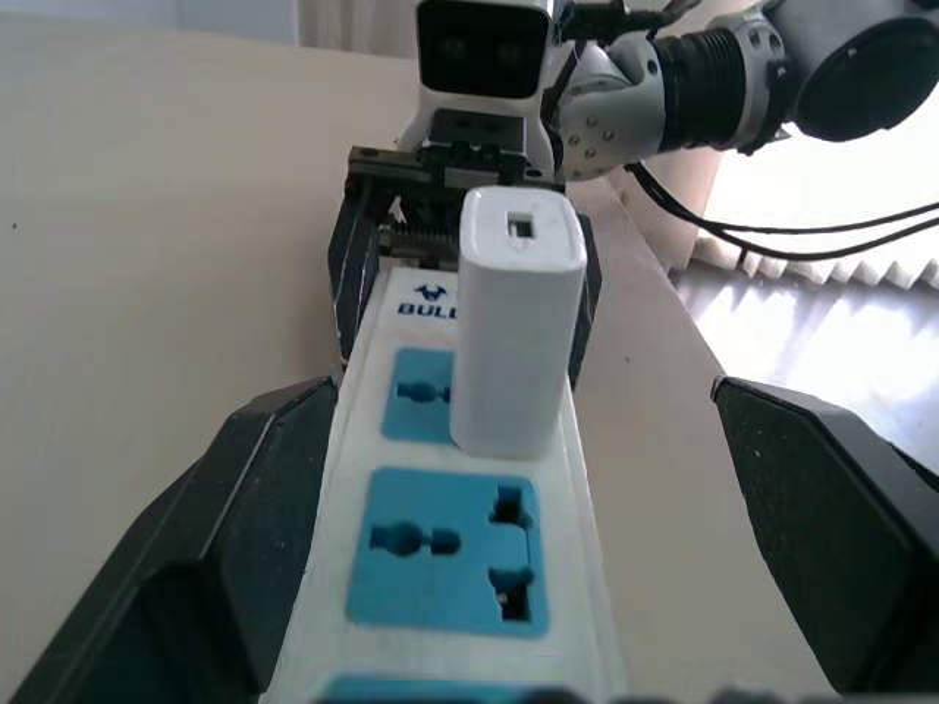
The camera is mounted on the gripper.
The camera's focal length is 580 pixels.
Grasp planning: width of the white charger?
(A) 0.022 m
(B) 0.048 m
A

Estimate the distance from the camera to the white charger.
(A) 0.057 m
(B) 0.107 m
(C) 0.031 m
B

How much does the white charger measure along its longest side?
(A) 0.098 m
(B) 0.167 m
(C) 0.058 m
C

